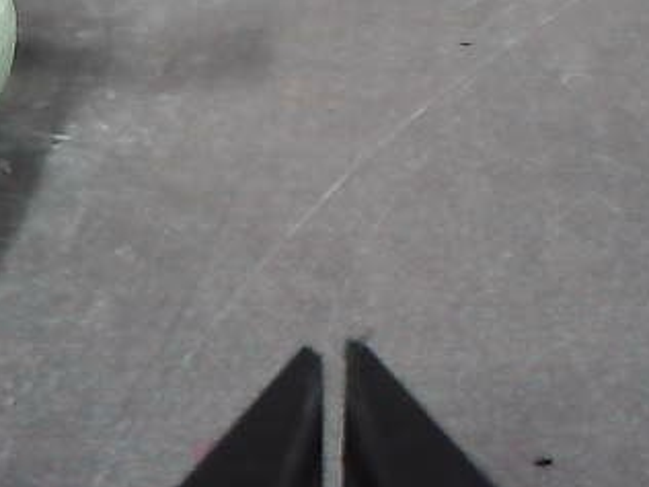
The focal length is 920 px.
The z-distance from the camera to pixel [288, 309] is 12 in.
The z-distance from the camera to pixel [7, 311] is 12 in.
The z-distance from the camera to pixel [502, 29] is 18 in.
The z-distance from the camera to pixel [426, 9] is 19 in.
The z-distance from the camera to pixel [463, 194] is 14 in.
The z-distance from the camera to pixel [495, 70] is 17 in.
